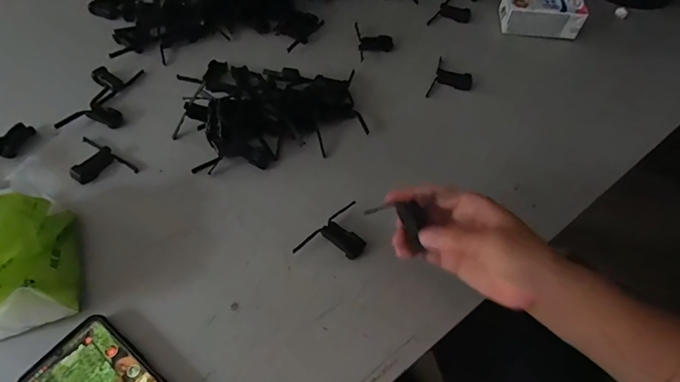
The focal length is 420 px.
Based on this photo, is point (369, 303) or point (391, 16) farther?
point (391, 16)

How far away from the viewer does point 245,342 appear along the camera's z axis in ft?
1.193

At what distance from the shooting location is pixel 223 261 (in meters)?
0.405

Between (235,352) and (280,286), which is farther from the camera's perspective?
(280,286)

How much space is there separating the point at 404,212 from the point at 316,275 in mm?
120

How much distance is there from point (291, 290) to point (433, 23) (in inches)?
19.54

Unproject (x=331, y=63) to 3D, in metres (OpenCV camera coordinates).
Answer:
(-0.012, -0.175, 0.578)

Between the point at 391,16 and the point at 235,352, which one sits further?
the point at 391,16

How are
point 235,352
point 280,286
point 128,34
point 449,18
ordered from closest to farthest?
point 235,352, point 280,286, point 128,34, point 449,18

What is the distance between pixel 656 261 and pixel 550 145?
2.233 feet

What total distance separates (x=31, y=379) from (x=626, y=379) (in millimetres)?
471

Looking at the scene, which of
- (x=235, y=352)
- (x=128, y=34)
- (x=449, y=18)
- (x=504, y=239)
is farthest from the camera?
(x=449, y=18)

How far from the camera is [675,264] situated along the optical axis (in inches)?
38.79

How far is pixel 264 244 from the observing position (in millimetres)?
419

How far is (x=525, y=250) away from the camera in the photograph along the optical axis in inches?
12.36

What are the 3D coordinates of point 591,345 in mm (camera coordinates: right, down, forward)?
(198, 122, 336)

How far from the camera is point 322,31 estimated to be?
624mm

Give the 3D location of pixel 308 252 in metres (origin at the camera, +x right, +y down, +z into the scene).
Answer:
(-0.032, 0.062, 0.417)

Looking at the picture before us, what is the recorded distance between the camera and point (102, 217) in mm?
427

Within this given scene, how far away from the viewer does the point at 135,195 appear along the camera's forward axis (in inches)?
17.55

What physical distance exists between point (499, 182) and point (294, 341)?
29.0cm

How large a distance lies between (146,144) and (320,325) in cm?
29.6

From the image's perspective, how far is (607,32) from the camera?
657 mm
